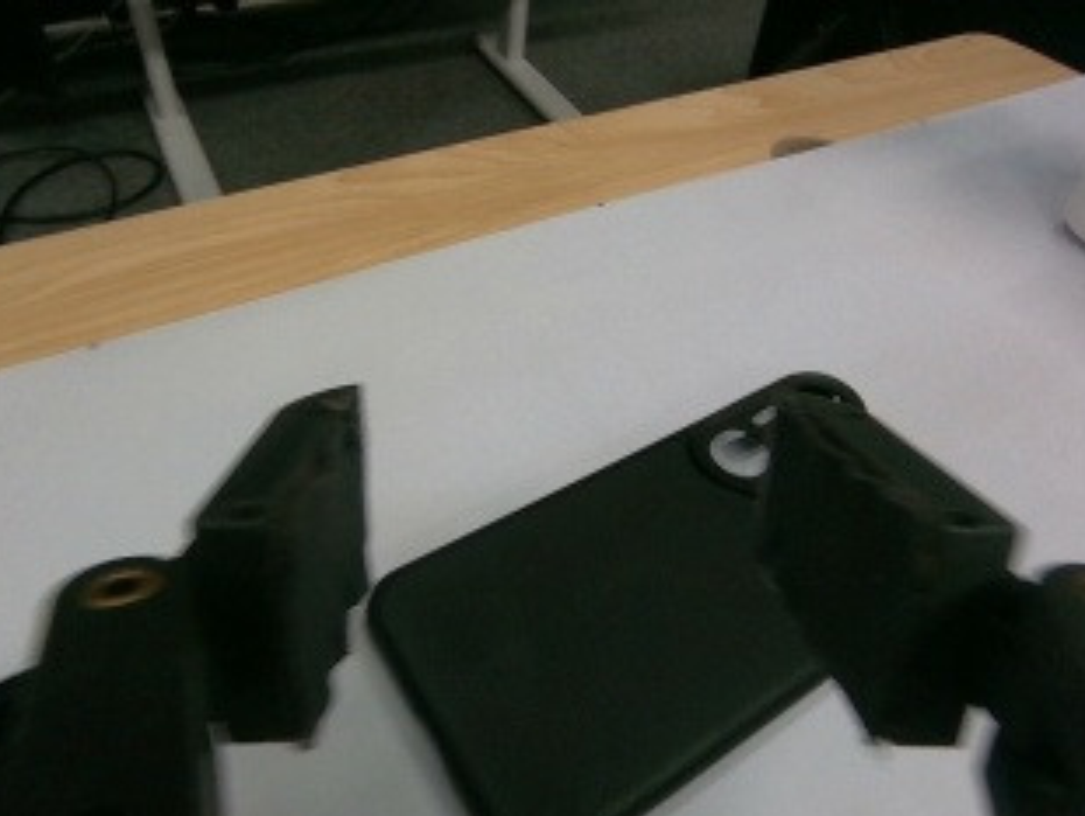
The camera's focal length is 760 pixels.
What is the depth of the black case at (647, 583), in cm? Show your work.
True size ≈ 7.5 cm
Endpoints: (593, 473), (728, 746)
Apparent size = √((728 − 593)² + (746 − 473)²) = 305 px
Depth = focal length × true size ÷ apparent size = 760 × 7.5 ÷ 305 = 18.7 cm
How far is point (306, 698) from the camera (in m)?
0.079
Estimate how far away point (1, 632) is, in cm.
18.0
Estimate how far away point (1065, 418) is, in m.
0.254
